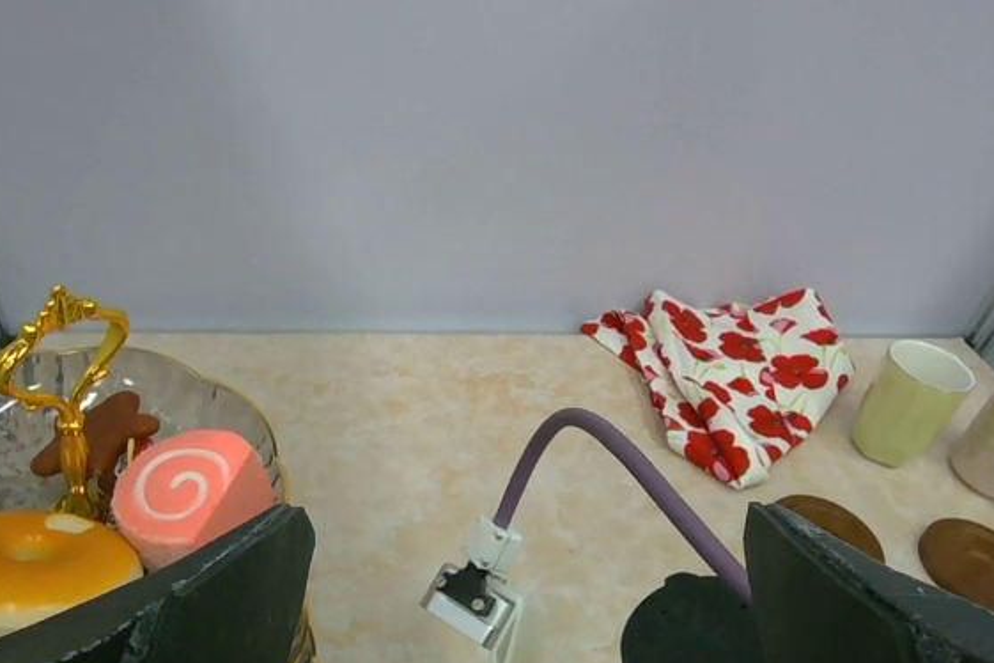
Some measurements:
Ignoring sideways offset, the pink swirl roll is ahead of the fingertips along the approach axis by 9.0 centimeters.
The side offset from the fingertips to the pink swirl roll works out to 12.7 centimeters left.
